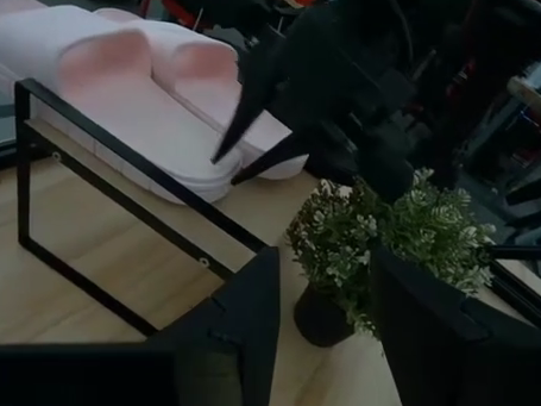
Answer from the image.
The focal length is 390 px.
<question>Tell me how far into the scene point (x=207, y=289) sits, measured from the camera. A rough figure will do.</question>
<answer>17 inches</answer>
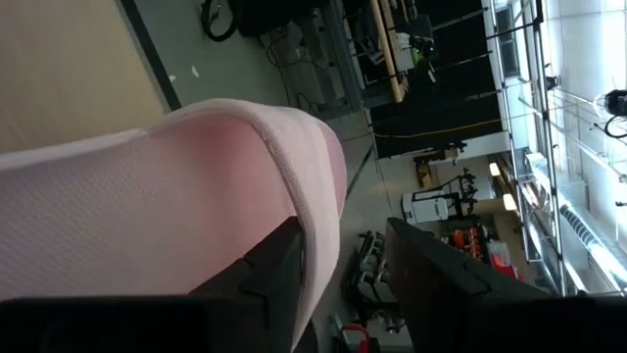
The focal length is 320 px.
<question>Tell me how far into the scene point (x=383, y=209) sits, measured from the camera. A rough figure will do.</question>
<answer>168 inches</answer>
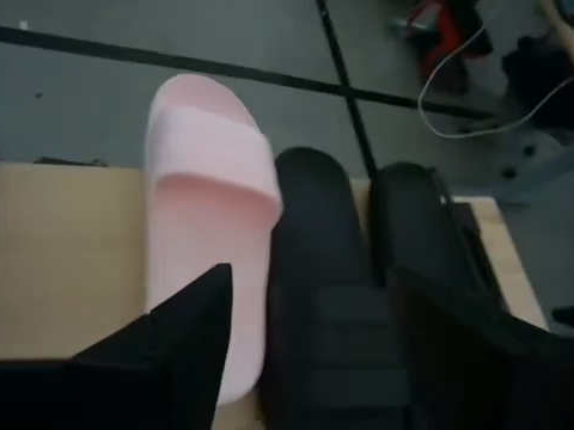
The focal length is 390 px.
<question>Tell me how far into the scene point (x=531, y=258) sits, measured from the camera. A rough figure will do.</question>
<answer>82 inches</answer>
